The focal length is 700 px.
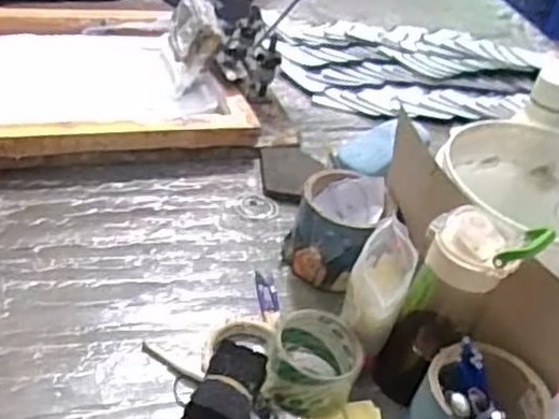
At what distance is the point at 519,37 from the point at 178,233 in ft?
3.20

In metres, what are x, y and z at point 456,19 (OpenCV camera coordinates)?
(0.360, -0.387, 1.457)

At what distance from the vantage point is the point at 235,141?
960mm

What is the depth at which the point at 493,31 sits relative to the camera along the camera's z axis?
147.9 centimetres

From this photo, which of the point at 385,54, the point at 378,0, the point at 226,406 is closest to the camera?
the point at 226,406

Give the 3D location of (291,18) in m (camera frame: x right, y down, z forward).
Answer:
(0.023, -0.358, 1.321)

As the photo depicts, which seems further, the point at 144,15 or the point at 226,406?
the point at 144,15

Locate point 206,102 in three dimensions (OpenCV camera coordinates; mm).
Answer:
(-108, -159, 1036)

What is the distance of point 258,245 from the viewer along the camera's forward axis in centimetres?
86.9

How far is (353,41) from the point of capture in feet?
4.28

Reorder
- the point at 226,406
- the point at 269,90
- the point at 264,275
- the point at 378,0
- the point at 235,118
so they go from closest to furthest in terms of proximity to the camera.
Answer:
the point at 226,406 → the point at 264,275 → the point at 235,118 → the point at 269,90 → the point at 378,0

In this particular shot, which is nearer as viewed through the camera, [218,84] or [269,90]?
[218,84]

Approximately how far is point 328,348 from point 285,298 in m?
0.12

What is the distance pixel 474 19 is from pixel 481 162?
2.486 ft

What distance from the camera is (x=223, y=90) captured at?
993 mm

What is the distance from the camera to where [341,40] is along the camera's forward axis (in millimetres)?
1313

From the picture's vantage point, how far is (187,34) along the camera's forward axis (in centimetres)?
99.0

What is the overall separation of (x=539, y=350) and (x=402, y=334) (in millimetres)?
131

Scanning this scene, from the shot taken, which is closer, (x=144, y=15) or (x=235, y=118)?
(x=235, y=118)

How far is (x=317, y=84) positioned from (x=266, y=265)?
1.460ft

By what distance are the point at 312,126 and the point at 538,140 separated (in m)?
0.40

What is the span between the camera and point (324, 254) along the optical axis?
2.597 feet

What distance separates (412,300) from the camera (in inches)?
27.74
